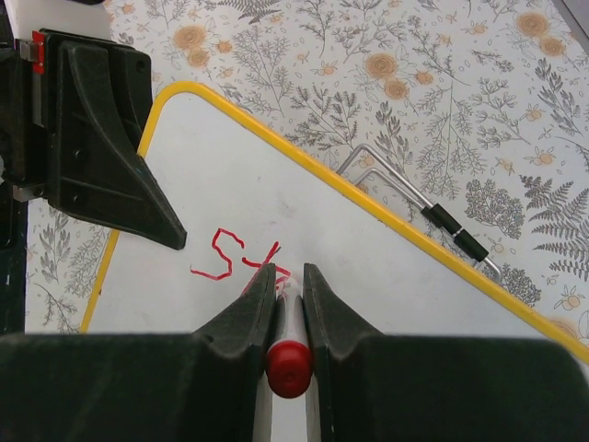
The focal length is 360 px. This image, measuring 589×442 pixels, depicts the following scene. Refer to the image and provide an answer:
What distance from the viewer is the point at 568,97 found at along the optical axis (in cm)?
41.8

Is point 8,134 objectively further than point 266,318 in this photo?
Yes

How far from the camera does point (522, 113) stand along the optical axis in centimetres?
41.6

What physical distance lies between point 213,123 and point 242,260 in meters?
0.078

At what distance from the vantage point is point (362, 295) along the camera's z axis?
7.52 inches

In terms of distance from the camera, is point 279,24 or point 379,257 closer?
point 379,257

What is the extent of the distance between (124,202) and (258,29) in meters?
0.378

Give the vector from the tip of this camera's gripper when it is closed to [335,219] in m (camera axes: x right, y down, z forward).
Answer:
(0.022, -0.022, 0.036)

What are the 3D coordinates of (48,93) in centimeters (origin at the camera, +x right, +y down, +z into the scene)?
(-13.1, -7.0, 19.0)

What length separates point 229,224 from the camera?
20.8 cm

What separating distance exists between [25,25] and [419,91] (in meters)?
0.390

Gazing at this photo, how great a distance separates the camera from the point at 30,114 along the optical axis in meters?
0.199

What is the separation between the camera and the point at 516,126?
1.350 feet

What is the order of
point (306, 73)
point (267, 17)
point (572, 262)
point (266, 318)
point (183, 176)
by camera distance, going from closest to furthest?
point (266, 318), point (183, 176), point (572, 262), point (306, 73), point (267, 17)

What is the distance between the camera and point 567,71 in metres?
0.430

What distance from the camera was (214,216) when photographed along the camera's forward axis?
0.210 metres

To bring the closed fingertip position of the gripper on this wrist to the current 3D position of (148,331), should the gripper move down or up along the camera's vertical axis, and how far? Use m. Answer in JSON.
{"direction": "down", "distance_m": 0.057}

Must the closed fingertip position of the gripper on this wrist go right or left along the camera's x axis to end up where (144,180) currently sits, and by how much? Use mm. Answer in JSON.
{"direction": "left", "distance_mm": 86}

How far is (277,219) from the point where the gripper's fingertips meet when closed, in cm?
5.3

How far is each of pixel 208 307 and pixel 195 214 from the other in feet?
0.201

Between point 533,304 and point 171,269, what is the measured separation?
33.5 cm

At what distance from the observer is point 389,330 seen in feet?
0.626

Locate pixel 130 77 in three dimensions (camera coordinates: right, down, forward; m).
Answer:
(-0.099, -0.089, 0.216)

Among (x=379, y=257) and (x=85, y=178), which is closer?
(x=379, y=257)

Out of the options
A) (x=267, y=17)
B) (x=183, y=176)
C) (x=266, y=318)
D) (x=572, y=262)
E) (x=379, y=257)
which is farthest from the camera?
(x=267, y=17)

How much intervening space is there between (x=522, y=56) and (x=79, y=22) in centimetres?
47.8

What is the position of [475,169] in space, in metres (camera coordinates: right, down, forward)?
(0.200, -0.061, 0.398)
